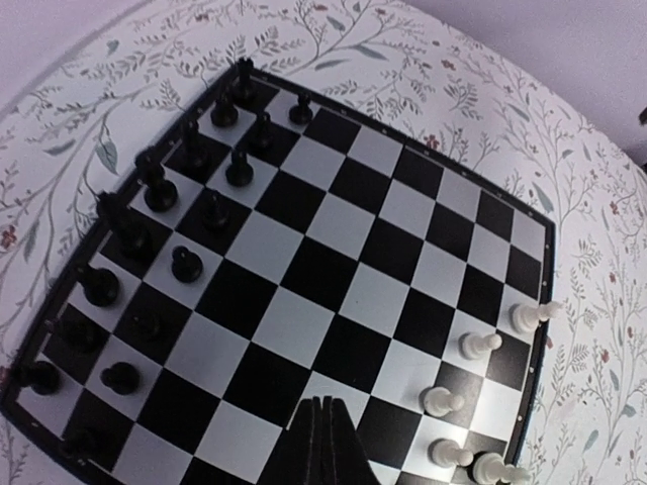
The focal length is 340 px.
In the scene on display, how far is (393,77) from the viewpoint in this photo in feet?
0.93

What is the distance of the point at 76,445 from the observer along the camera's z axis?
4.51 inches

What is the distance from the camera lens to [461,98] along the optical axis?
0.29 metres

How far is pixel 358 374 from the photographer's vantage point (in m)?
0.16

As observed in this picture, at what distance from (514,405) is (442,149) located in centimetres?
19.5

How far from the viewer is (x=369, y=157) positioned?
0.712ft

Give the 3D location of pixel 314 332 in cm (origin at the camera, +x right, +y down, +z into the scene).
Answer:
(-0.3, 4.7, 16.5)

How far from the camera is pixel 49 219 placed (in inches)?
6.82

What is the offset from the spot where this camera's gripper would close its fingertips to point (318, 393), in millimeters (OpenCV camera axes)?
(-1, 23, 60)

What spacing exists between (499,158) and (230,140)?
22.3 cm

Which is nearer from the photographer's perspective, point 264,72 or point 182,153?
point 182,153

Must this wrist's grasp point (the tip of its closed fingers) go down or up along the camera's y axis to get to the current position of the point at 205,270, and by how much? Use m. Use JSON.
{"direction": "up", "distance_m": 0.035}

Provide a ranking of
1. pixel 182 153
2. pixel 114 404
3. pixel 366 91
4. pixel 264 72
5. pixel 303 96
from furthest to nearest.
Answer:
pixel 366 91 > pixel 264 72 > pixel 303 96 > pixel 182 153 > pixel 114 404

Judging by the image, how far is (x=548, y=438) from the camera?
0.580 ft

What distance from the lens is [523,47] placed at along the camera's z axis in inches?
13.83

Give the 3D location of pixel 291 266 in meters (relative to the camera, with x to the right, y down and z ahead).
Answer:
(-0.015, 0.015, 0.177)

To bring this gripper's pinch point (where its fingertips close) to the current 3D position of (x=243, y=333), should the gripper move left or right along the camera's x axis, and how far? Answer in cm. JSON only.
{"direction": "left", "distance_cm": 3.7}

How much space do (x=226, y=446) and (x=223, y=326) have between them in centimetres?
5.8

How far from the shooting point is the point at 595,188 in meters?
0.29

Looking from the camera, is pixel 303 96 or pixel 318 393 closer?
pixel 318 393

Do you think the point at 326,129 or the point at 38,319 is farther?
the point at 326,129

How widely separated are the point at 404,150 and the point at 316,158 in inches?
2.50

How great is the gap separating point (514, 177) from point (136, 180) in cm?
28.8

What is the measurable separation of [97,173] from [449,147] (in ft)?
0.86

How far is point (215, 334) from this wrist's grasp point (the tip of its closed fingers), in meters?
0.08

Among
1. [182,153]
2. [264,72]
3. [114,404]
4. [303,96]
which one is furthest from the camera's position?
[264,72]

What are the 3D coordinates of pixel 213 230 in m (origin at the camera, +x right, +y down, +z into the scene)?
(-0.056, -0.004, 0.175)
